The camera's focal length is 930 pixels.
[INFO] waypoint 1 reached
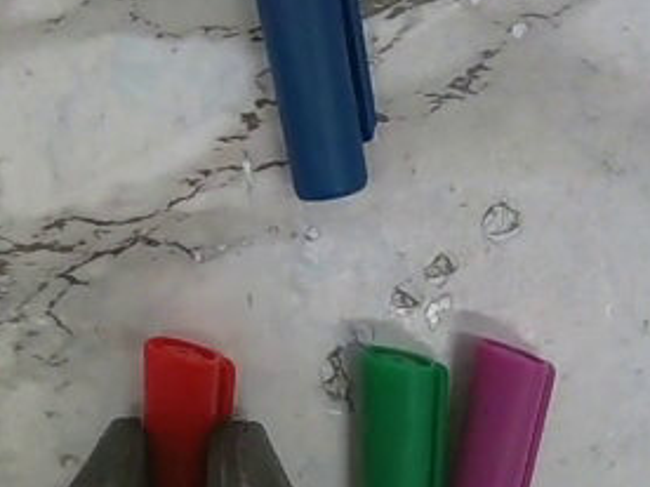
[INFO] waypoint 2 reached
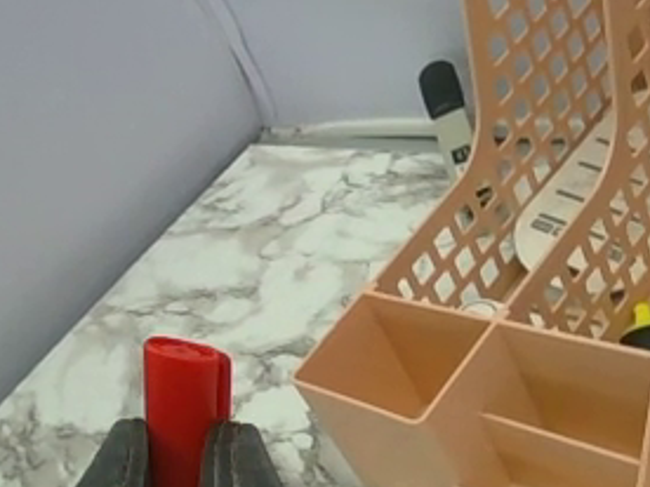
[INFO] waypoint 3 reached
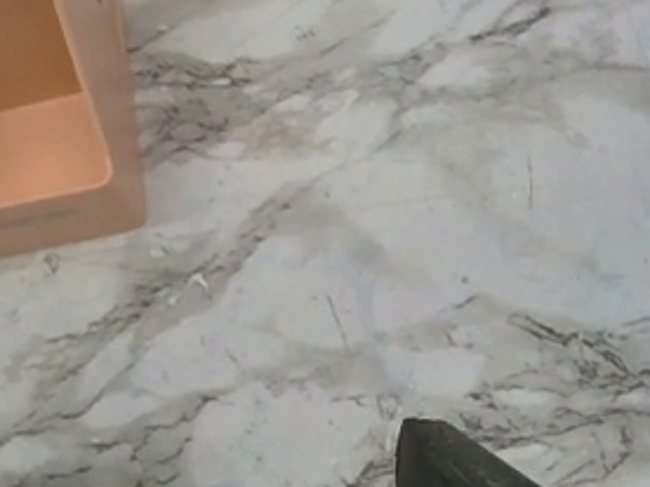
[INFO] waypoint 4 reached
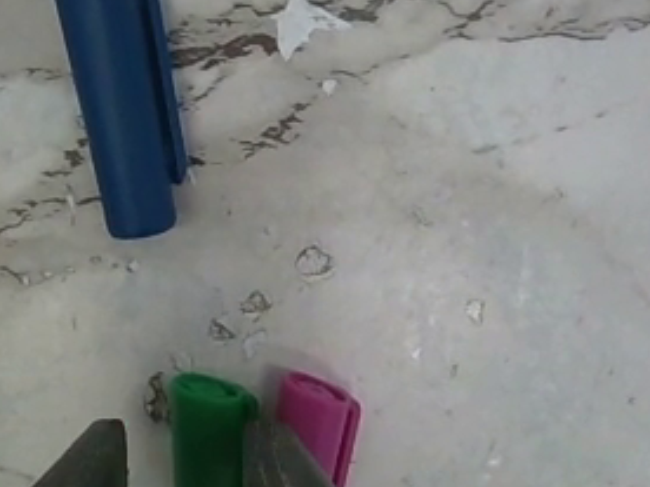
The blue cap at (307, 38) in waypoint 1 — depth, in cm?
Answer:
I'd say 12.9 cm.
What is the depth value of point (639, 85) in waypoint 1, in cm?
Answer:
The camera is 14.7 cm from point (639, 85) in waypoint 1.
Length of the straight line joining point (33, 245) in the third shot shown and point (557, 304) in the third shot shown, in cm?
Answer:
About 18.9 cm apart.
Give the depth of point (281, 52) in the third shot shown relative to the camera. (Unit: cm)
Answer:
That's 36.4 cm.
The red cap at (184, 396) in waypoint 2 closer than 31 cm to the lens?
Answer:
yes
